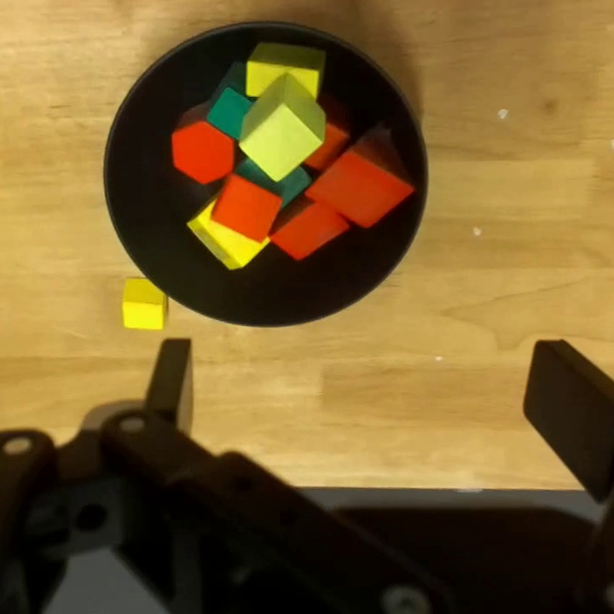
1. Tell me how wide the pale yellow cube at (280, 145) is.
Approx. 44 mm
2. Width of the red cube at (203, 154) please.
Approx. 35 mm
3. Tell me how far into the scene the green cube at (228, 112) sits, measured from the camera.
Approx. 336 mm
